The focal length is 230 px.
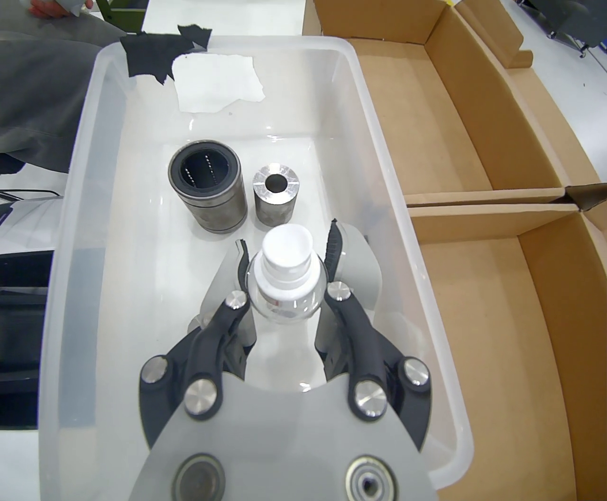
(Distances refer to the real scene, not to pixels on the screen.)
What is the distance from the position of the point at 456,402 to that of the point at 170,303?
214mm

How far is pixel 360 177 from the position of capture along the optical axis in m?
0.18

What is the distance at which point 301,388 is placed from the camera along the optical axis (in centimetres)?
19.0

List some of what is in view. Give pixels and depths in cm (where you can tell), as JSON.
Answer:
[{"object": "smaller steel bushing", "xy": [275, 194], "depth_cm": 18.5}, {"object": "clear bin", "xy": [379, 156]}, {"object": "wide dark bearing", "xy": [208, 190], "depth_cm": 16.0}]

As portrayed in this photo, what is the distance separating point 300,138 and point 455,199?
17.6 cm

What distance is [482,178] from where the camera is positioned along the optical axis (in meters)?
0.27

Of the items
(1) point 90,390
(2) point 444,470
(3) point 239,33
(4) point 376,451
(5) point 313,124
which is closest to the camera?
(4) point 376,451

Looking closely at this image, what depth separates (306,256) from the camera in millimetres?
84

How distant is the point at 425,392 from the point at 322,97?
24.6cm

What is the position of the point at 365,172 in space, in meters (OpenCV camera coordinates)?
(0.053, -0.051, 0.169)

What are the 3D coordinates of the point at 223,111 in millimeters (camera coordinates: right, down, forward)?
(-73, -130, 225)

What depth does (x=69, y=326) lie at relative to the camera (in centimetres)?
10.7

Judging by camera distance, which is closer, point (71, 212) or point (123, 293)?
point (71, 212)

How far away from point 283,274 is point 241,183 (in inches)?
4.49

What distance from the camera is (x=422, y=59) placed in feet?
1.11

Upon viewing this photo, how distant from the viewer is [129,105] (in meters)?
0.19

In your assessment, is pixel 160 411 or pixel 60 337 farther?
pixel 60 337

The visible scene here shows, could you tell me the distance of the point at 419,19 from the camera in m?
0.31
